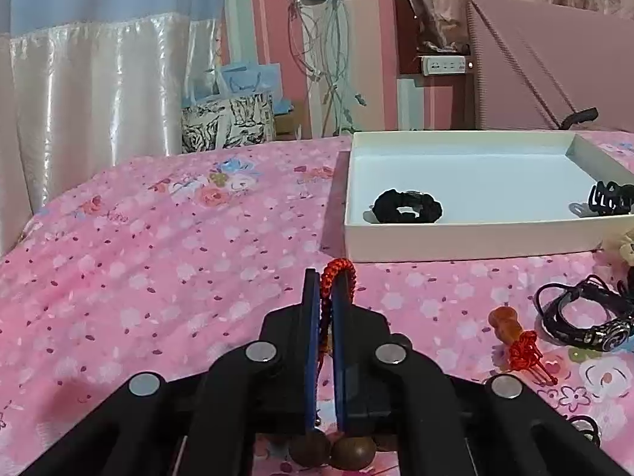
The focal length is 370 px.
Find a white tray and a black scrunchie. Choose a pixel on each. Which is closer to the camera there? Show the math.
White tray: at (513, 192), depth: about 36.6 cm
Black scrunchie: at (386, 211), depth: about 32.2 cm
Compare the depths: 32.2 < 36.6
Answer: black scrunchie
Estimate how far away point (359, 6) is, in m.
1.052
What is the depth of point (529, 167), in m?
0.424
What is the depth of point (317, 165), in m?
0.473
